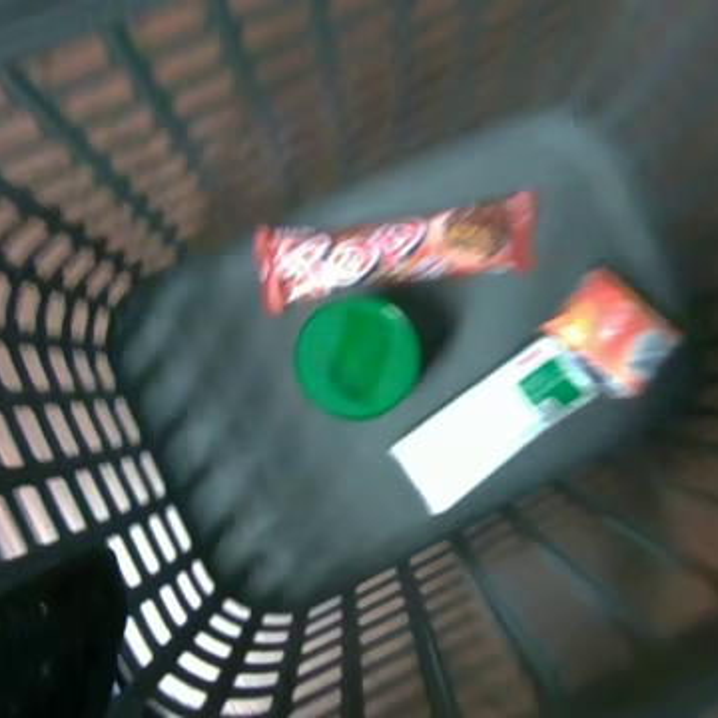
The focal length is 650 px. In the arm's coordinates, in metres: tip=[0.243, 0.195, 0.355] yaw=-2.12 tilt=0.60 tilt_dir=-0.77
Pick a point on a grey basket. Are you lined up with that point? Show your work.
Grey basket: pixel (64, 142)
Going straight down, the gripper lands at: (366, 475)
Gap right in the picture: about -0.128 m
Gap up in the picture: about 0.137 m
Picture right, in the arm's axes = (cos(yaw), sin(yaw)) = (cos(-2.12), sin(-2.12)) = (-0.522, -0.853)
Picture up, in the arm's axes = (-sin(yaw), cos(yaw)) = (0.853, -0.522)
Move = gap right * picture right + gap up * picture up = -0.128 * (-0.522, -0.853) + 0.137 * (0.853, -0.522) = (0.184, 0.038) m
Target = tip + move = (0.243, 0.195) + (0.184, 0.038) = (0.427, 0.233) m
Distance to move = sqrt(0.184^2 + 0.038^2) = 0.188 m
Lined up (within 0.02 m)? 0.188 >= 0.02, so no
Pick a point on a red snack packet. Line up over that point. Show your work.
Red snack packet: pixel (467, 240)
Going straight down, the gripper lands at: (366, 475)
Gap right in the picture: about 0.062 m
Gap up in the picture: about 0.156 m
Picture right, in the arm's axes = (cos(yaw), sin(yaw)) = (cos(-2.12), sin(-2.12)) = (-0.522, -0.853)
Picture up, in the arm's axes = (-sin(yaw), cos(yaw)) = (0.853, -0.522)
Move = gap right * picture right + gap up * picture up = 0.062 * (-0.522, -0.853) + 0.156 * (0.853, -0.522) = (0.101, -0.134) m
Target = tip + move = (0.243, 0.195) + (0.101, -0.134) = (0.344, 0.061) m
Distance to move = sqrt(0.101^2 + (-0.134)^2) = 0.168 m
Already lined up (within 0.02 m)? 0.168 >= 0.02, so no
